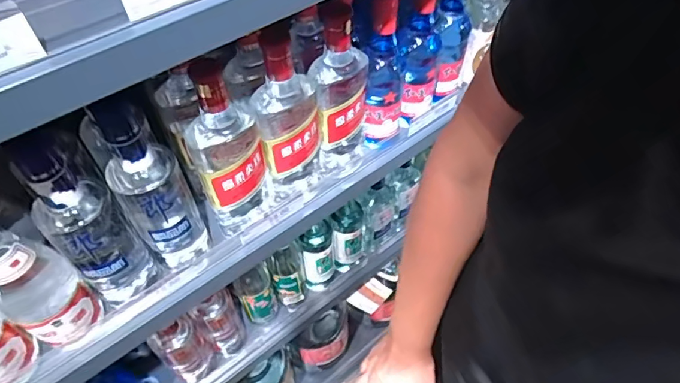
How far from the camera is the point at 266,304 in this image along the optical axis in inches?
34.16

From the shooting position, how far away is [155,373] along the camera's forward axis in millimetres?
875

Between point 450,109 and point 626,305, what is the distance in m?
0.572

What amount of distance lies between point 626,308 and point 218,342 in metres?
0.733

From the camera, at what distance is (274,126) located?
558mm

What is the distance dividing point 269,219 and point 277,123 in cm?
15.2

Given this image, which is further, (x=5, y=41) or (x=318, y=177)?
(x=318, y=177)

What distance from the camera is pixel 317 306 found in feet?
3.106

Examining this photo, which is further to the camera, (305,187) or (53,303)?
(305,187)

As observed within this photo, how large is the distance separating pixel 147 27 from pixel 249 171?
0.238 m

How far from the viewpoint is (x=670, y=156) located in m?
0.213

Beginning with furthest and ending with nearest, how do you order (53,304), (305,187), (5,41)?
1. (305,187)
2. (53,304)
3. (5,41)

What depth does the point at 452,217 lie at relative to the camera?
478 millimetres

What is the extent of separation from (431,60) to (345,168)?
20.1cm

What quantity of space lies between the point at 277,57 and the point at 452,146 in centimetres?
20.4

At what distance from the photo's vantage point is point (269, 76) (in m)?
0.524

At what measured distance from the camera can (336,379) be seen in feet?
4.053

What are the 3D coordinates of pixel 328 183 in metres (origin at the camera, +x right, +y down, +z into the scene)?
(-0.017, -0.012, 0.688)

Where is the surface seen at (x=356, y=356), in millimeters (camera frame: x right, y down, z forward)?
(43, 434, 1259)

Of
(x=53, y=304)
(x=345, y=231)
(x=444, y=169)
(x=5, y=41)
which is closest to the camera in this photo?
(x=5, y=41)

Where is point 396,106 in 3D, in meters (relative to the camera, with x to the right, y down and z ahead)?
(0.081, -0.121, 0.671)

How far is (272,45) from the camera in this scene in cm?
48.4

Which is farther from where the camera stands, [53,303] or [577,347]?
[53,303]
